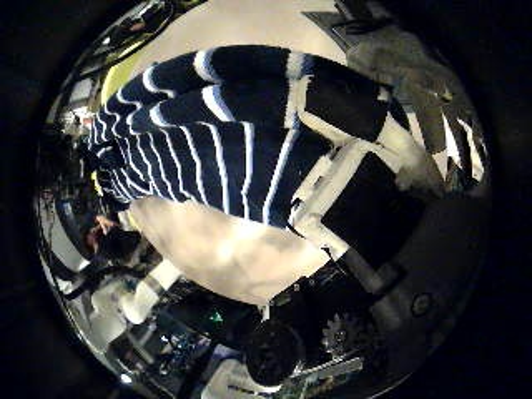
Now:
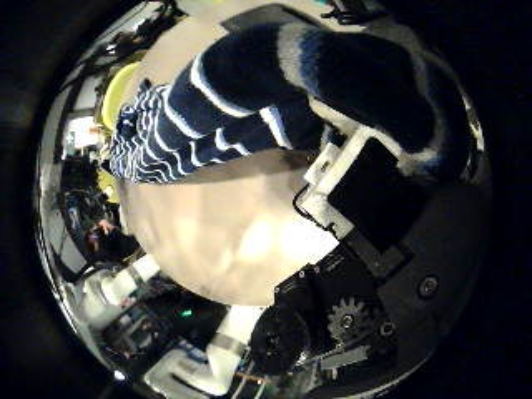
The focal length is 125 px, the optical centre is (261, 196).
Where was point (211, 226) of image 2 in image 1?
[297, 245]
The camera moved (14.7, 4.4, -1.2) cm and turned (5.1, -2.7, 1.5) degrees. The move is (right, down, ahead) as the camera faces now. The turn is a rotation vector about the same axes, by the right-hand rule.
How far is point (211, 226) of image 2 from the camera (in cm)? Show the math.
Match in image 1: (297, 245)
Lens distortion: small
Corrected for the turn = (297, 245) rotated by (-5.1, 2.7, -1.5) degrees = (307, 258)
Parallax in x = 307 − 211 = 96 px
Pixels from centre = 307 − 261 = 46 px
Depth = (focal length × move right − pixels from centre × move ahead) ÷ parallax = (125 × 14.7 − 46 × (-1.2)) ÷ 96 = (1837.5 − (-55.2)) ÷ 96 = 1892.7 ÷ 96 = 19.7 cm
